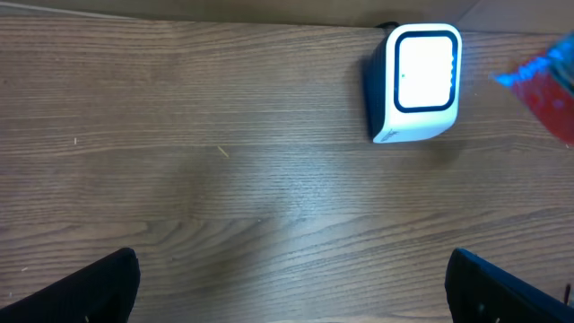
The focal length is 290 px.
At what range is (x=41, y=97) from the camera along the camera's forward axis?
1.135 ft

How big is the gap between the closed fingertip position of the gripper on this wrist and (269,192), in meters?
0.27

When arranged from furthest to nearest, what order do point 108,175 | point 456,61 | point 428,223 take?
point 428,223
point 108,175
point 456,61

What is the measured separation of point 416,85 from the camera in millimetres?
319

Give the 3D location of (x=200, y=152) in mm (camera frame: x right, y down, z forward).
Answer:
(-107, -13, 357)

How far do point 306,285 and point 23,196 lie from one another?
343 mm

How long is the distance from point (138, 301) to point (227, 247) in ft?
0.38

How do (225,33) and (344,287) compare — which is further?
(225,33)

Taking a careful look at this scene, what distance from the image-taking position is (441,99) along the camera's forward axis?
1.066ft

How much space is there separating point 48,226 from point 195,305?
190 millimetres

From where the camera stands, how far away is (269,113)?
372 millimetres

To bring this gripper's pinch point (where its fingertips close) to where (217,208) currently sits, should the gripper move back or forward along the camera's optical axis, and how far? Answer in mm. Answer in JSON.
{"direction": "forward", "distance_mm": 255}

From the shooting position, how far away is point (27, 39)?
1.157 feet

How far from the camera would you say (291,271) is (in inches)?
13.78

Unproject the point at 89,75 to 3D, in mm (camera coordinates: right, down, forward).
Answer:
(-245, -108, 355)

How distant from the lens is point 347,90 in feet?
1.27

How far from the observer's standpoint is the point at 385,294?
358mm

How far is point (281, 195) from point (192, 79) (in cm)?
18.4

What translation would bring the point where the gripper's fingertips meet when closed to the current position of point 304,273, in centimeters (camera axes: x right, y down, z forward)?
(2.1, 9.9, 25.6)

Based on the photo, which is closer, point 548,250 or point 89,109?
point 89,109

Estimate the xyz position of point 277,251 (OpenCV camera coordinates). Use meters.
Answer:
(-0.012, 0.107, 0.351)

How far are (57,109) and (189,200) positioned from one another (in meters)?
0.19

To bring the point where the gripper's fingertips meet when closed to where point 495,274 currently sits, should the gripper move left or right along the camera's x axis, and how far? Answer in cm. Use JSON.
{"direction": "right", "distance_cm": 5.2}

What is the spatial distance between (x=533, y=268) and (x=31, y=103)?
0.67 m

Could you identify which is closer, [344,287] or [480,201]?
[344,287]

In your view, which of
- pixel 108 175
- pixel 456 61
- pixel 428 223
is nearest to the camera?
pixel 456 61

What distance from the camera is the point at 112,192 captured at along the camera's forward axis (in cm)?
34.1
